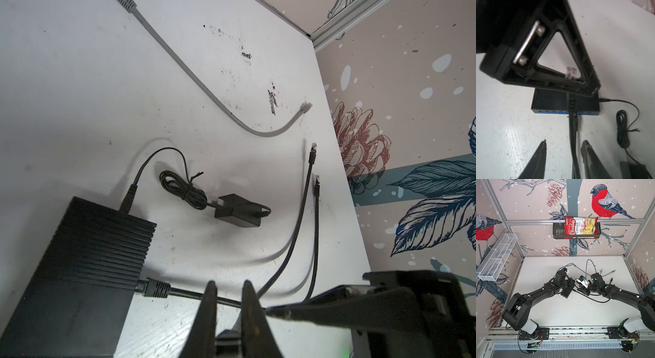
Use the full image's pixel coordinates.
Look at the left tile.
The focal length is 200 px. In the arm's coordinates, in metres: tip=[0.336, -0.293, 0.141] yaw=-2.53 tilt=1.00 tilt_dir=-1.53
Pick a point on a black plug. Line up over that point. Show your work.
Black plug: at (154, 288)
Going straight down, the gripper lands at: (137, 269)
Offset right in the picture ≈ 0.010 m
Offset up in the picture ≈ -0.015 m
Picture right, in the arm's axes = (cos(yaw), sin(yaw)) = (cos(-2.53), sin(-2.53)) = (-0.819, -0.574)
Picture up, in the arm's axes = (-sin(yaw), cos(yaw)) = (0.574, -0.819)
Move = offset right × picture right + offset up × picture up = 0.010 × (-0.819, -0.574) + (-0.015) × (0.574, -0.819) = (-0.017, 0.007) m
Goal = tip + move = (0.336, -0.293) + (-0.017, 0.007) = (0.319, -0.286) m
Distance to move = √((-0.017)² + 0.007²) = 0.018 m
Lined up before moving (within 0.02 m)? 0.018 < 0.02, so yes
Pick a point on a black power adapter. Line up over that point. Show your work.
Black power adapter: at (236, 213)
Going straight down, the gripper lands at: (137, 269)
Offset right in the picture ≈ 0.092 m
Offset up in the picture ≈ 0.051 m
Picture right, in the arm's axes = (cos(yaw), sin(yaw)) = (cos(-2.53), sin(-2.53)) = (-0.819, -0.574)
Picture up, in the arm's axes = (-sin(yaw), cos(yaw)) = (0.574, -0.819)
Move = offset right × picture right + offset up × picture up = 0.092 × (-0.819, -0.574) + 0.051 × (0.574, -0.819) = (-0.046, -0.095) m
Goal = tip + move = (0.336, -0.293) + (-0.046, -0.095) = (0.290, -0.388) m
Distance to move = √((-0.046)² + (-0.095)²) = 0.106 m
Lined up before moving (within 0.02 m)? 0.106 ≥ 0.02, so no
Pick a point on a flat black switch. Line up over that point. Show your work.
Flat black switch: at (82, 262)
Going straight down, the gripper lands at: (137, 269)
Offset right in the picture ≈ -0.046 m
Offset up in the picture ≈ 0.008 m
Picture right, in the arm's axes = (cos(yaw), sin(yaw)) = (cos(-2.53), sin(-2.53)) = (-0.819, -0.574)
Picture up, in the arm's axes = (-sin(yaw), cos(yaw)) = (0.574, -0.819)
Move = offset right × picture right + offset up × picture up = -0.046 × (-0.819, -0.574) + 0.008 × (0.574, -0.819) = (0.042, 0.020) m
Goal = tip + move = (0.336, -0.293) + (0.042, 0.020) = (0.378, -0.273) m
Distance to move = √(0.042² + 0.020²) = 0.047 m
Lined up before moving (within 0.02 m)? 0.047 ≥ 0.02, so no
